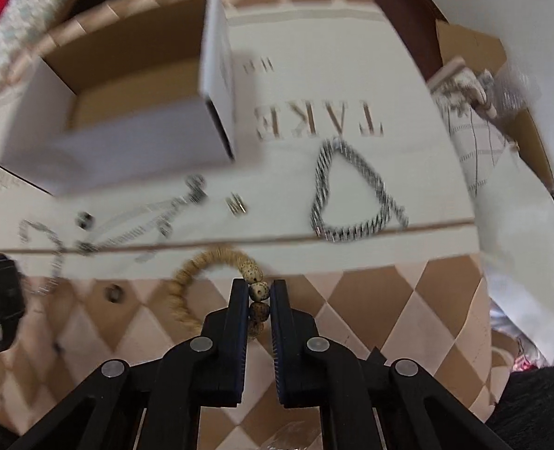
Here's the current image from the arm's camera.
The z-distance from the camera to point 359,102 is 20.7 centimetres.
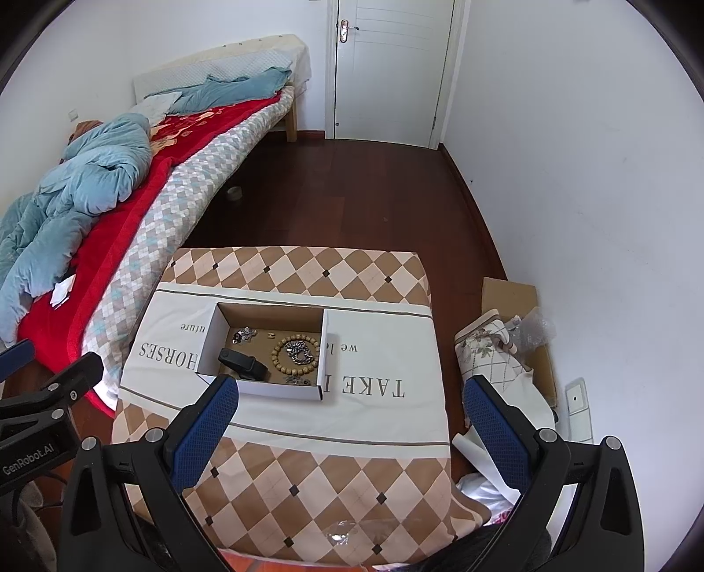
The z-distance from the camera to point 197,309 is 46.6 centimetres.
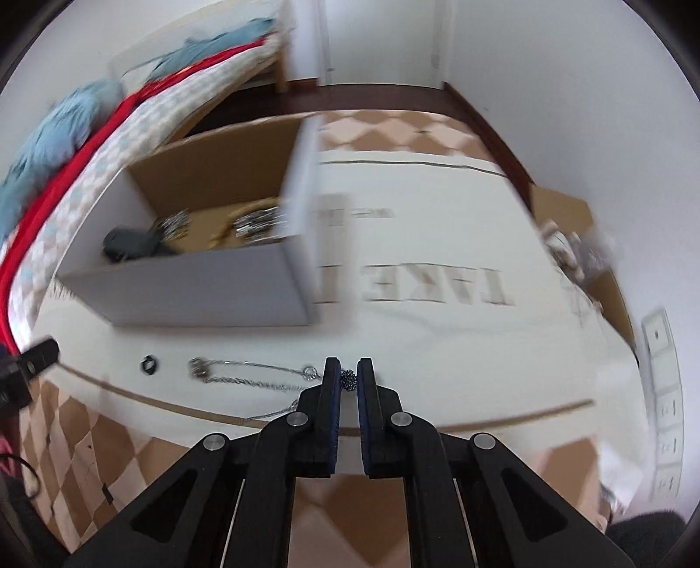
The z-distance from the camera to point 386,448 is 6.5 centimetres.
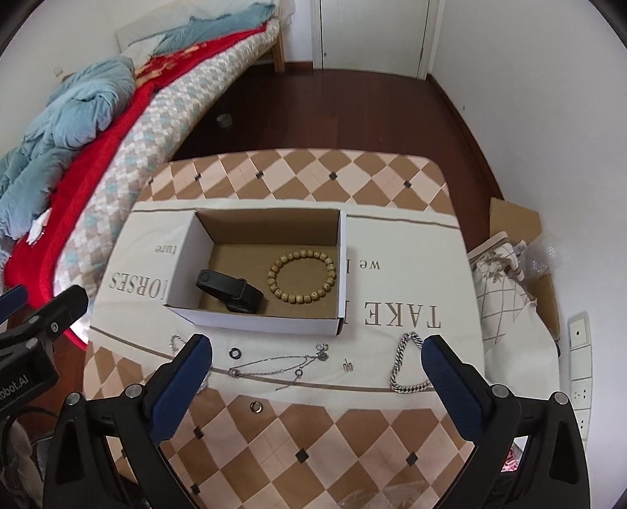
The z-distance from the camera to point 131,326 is 28.0 centimetres.
